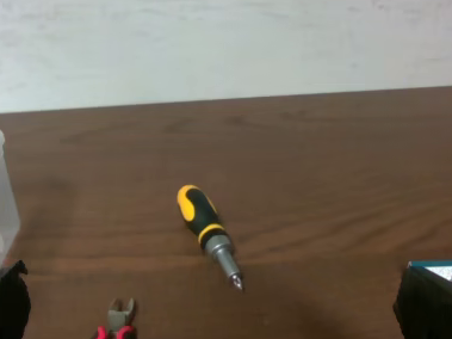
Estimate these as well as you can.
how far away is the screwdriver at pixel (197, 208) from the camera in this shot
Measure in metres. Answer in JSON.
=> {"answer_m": 0.35}
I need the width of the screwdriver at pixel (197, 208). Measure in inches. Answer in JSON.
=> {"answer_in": 1}
